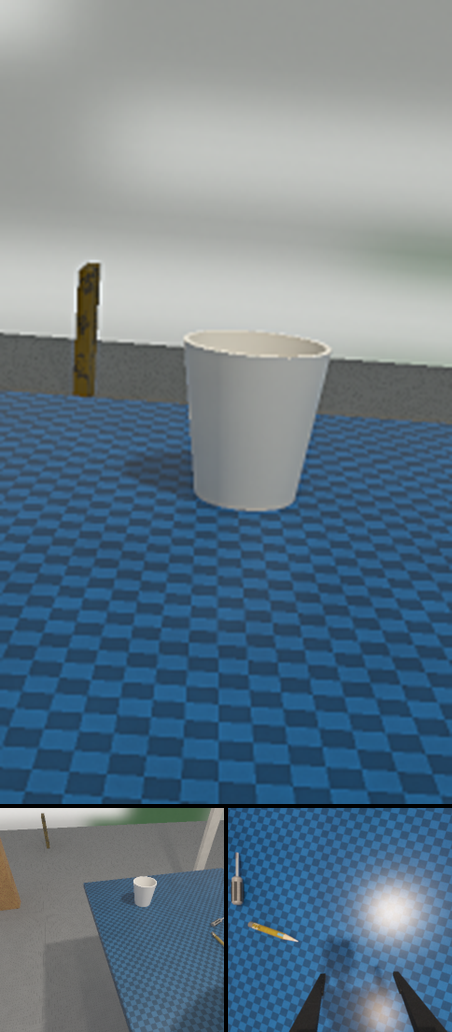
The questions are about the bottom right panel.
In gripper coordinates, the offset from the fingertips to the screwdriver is 192mm to the left, 43mm up and 154mm forward.
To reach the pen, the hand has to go left.
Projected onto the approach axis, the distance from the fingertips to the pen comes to 113mm.
